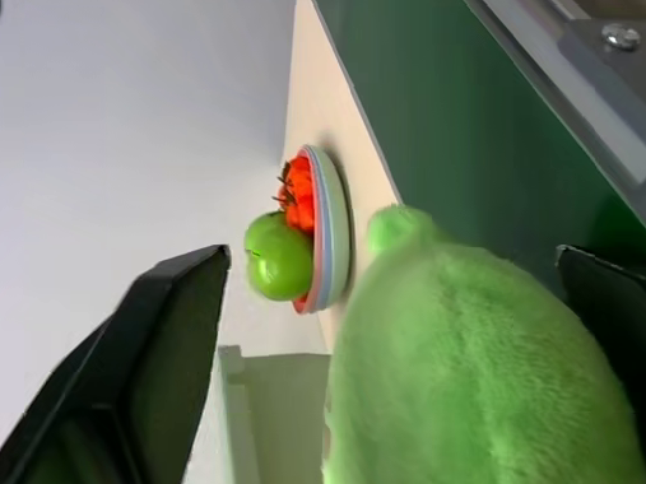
Okay, the surface at (613, 312) versus the surface at (307, 163): which one's closer to the camera?
A) the surface at (307, 163) B) the surface at (613, 312)
B
Okay, the surface at (642, 184) versus the surface at (530, 91): which one's closer to the camera?
A) the surface at (530, 91) B) the surface at (642, 184)
B
What's the length of the vector from the surface at (631, 475) to the surface at (87, 355)?
A) 0.14m B) 0.04m C) 0.07m
C
Please report the distance between the lens and the surface at (631, 475).
A) 0.12m B) 0.07m
B
